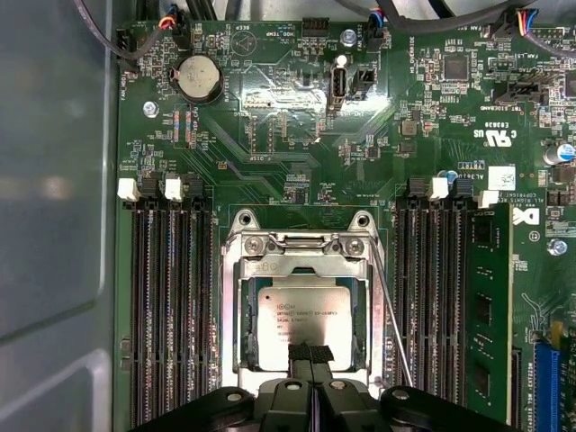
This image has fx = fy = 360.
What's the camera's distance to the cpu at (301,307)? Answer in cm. 16.0 centimetres.
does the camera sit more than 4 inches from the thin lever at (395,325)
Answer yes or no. Yes.
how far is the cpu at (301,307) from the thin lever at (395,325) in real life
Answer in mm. 46 millimetres.
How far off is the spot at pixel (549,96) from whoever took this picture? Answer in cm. 16.9 centimetres.
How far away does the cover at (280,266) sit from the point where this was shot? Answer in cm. 16.3 centimetres.
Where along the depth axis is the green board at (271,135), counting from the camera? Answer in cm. 17.0 centimetres.
